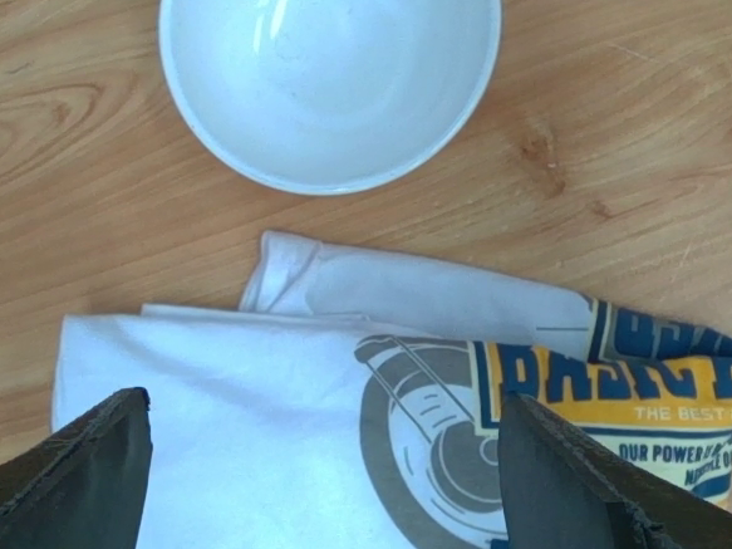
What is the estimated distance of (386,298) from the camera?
327 millimetres

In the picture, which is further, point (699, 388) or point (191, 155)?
point (191, 155)

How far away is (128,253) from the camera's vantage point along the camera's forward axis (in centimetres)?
34.3

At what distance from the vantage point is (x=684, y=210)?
32.8 centimetres

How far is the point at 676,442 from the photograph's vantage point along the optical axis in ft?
0.94

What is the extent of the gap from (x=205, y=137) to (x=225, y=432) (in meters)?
0.11

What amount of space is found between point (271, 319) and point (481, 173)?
0.336 ft

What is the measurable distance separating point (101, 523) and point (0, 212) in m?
0.27

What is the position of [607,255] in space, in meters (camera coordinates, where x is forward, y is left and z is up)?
(0.329, -0.095, 0.007)

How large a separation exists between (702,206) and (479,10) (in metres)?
0.12

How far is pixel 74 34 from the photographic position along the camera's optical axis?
0.35m

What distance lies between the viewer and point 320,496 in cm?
30.4

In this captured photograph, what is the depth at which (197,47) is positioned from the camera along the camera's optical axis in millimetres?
298

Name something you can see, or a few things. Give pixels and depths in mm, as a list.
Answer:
- T-shirt [269, 534]: 305 mm

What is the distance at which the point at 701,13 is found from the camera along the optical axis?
329 millimetres

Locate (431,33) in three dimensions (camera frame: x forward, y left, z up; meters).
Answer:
(0.307, -0.024, 0.088)

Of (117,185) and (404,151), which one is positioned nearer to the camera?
(404,151)

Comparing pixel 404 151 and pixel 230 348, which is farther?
pixel 230 348
